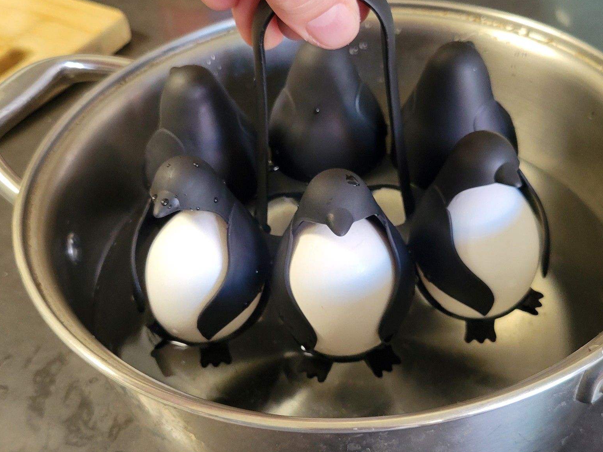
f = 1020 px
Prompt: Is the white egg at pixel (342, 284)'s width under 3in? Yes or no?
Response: yes

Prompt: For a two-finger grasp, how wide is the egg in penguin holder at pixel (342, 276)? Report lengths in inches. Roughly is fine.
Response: 2in

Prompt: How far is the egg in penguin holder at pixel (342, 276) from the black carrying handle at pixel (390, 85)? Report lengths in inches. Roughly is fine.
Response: 3in

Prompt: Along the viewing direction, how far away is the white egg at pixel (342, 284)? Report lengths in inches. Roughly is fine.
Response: 15in

